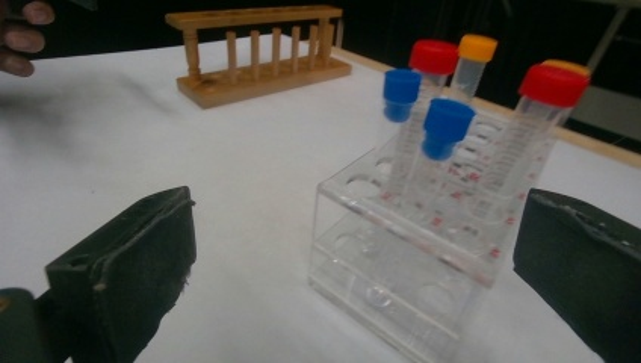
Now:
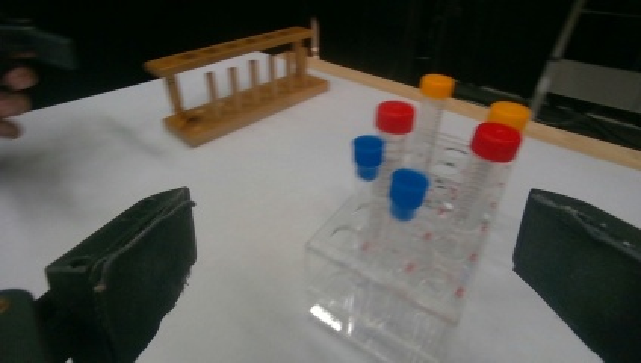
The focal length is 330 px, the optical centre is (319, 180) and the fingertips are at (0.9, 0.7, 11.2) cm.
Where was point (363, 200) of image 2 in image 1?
[387, 150]
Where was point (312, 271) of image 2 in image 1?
[321, 224]
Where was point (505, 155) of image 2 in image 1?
[568, 98]
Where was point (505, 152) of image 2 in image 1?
[568, 94]
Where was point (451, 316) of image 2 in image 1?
[485, 275]
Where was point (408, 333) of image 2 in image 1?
[425, 302]
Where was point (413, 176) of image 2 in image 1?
[456, 105]
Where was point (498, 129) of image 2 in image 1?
[558, 70]
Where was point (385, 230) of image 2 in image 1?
[409, 185]
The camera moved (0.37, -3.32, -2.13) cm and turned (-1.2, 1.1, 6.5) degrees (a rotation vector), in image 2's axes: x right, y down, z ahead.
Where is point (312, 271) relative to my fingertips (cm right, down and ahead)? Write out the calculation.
In image 1: (321, 224)
Lens distortion: small
With the camera's turn undone = (321, 224) rotated by (1.2, -1.1, -6.5) degrees = (319, 217)
Parallax in y = 217 - 271 = -54 px
Pixels from centre = 217 - 180 = 37 px
Depth = (focal length * move down - pixels from centre * move ahead) / parallax = (330 * (-3.32) - 37 * (-2.13)) / (-54) = (-1095.6 - (-78.81)) / (-54) = -1016.79 / (-54) = 18.8 cm
Right of the camera = (x - centre x) * depth / focal length = (312 - 319) * 18.8 / 330 = -0.4 cm
Down from the camera = (y - centre y) * depth / focal length = (271 - 180) * 18.8 / 330 = 5.2 cm
Offset = (right, down, depth) - fingertips = (-0.4, 5.2, 18.8) - (0.9, 0.7, 11.2) = (-1.3, 4.5, 7.6) cm
If I closed now, would that point be between the fingertips? no
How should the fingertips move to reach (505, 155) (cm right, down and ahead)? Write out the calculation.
In image 1: (568, 98)
Lens distortion: small
With the camera's turn undone = (568, 98) rotated by (1.2, -1.1, -6.5) degrees = (549, 65)
Parallax in y = 65 - 155 = -90 px
Pixels from centre = 65 - 180 = -115 px
Depth = (focal length * move down - pixels from centre * move ahead) / parallax = (330 * (-3.32) - (-115) * (-2.13)) / (-90) = (-1095.6 - 244.95) / (-90) = -1340.55 / (-90) = 14.9 cm
Right of the camera = (x - centre x) * depth / focal length = (505 - 319) * 14.9 / 330 = 8.4 cm
Down from the camera = (y - centre y) * depth / focal length = (155 - 180) * 14.9 / 330 = -1.1 cm
Offset = (right, down, depth) - fingertips = (8.4, -1.1, 14.9) - (0.9, 0.7, 11.2) = (7.5, -1.8, 3.7) cm
If I closed now, would that point be between the fingertips? no
